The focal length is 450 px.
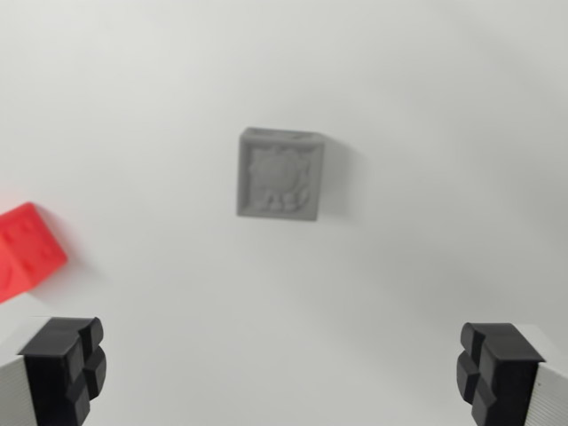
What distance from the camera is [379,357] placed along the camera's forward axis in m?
0.39

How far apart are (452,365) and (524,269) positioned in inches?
3.96

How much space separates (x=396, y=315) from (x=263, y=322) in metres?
0.11

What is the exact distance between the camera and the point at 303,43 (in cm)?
31.6

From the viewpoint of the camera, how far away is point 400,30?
0.31 m

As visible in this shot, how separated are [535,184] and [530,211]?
22mm

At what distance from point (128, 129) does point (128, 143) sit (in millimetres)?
10

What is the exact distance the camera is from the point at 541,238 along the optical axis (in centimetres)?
35.6

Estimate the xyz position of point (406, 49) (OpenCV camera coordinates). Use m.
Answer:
(0.081, -0.116, 0.317)

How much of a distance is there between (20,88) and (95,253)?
0.13 metres

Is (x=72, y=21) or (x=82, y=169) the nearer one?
(x=72, y=21)

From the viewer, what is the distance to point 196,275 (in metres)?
0.36

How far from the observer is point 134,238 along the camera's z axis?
0.35 m

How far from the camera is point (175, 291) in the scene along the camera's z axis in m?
0.37

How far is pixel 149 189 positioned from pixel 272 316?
0.14 meters

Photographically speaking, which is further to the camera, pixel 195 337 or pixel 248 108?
pixel 195 337

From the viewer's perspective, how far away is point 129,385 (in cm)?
39.1

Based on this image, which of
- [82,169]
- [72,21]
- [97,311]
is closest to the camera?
[72,21]

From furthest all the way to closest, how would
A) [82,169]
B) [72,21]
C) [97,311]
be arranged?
[97,311] > [82,169] > [72,21]

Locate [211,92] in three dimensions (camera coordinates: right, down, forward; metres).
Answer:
(-0.058, -0.088, 0.325)

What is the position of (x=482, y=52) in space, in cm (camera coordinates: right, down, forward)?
(13.4, -11.4, 31.8)

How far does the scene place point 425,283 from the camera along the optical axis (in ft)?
1.20

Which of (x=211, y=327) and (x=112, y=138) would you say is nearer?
(x=112, y=138)
